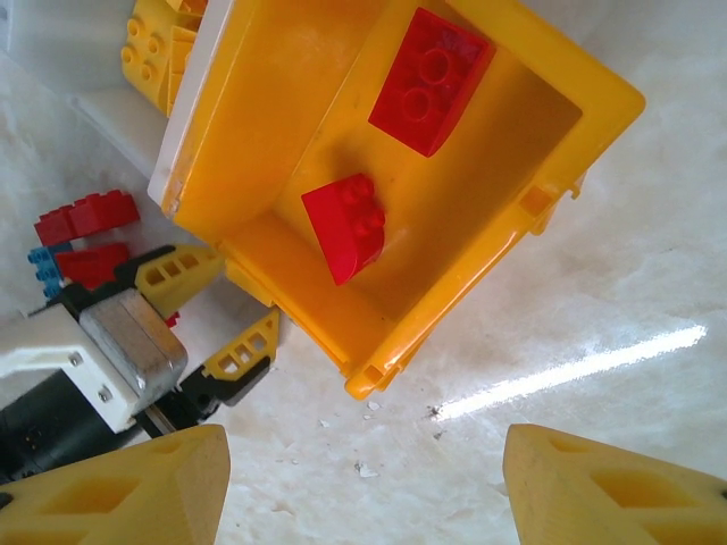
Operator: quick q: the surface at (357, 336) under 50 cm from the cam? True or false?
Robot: True.
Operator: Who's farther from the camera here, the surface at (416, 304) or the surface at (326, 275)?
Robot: surface at (326, 275)
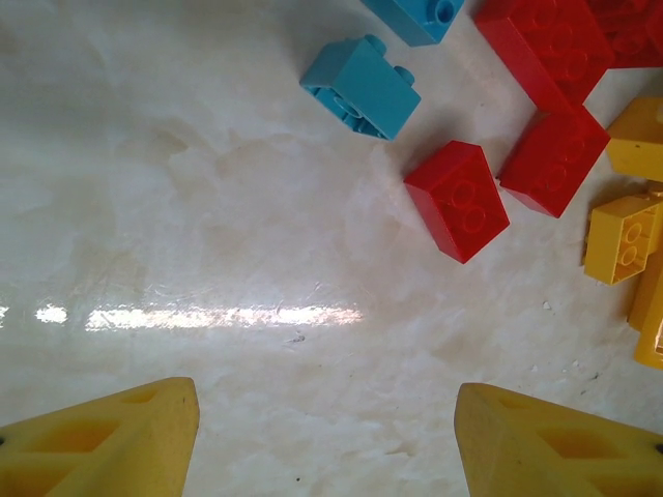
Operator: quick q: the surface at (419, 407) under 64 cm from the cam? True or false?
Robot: True.
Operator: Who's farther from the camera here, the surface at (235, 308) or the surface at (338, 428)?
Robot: surface at (338, 428)
